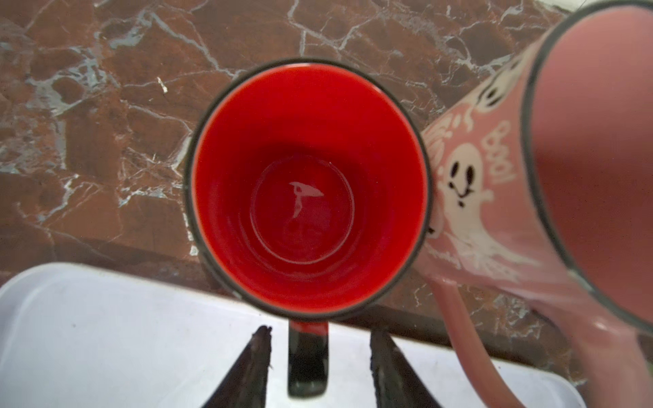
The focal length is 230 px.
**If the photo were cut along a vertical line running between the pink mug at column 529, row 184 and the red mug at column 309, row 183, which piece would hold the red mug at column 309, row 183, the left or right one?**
left

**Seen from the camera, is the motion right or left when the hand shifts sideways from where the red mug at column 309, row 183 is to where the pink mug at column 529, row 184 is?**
right

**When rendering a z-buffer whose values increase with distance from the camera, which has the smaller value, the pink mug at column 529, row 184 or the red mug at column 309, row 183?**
the pink mug

